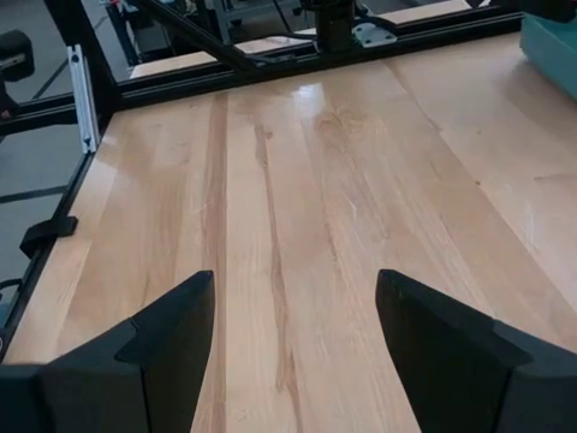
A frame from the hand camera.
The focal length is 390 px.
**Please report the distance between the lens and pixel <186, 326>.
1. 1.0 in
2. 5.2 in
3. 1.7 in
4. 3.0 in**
4.

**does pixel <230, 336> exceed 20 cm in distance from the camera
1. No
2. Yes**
2.

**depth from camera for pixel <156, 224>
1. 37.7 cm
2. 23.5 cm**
1.

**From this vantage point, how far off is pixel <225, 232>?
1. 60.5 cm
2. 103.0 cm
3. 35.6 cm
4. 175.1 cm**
3.

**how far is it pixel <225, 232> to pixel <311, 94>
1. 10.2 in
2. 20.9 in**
1.

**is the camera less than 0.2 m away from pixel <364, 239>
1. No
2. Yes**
1.

